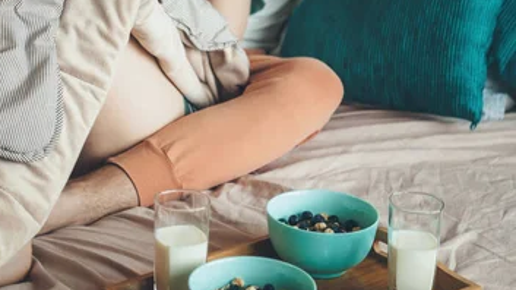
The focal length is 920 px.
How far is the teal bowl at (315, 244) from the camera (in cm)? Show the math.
Edges: (267, 227), (378, 227)
Physical span: about 14.0 cm
Apparent span = 378 - 267 = 111 px
Distance = focal length * physical span / apparent span = 920 * 14.0 / 111 = 116.0 cm
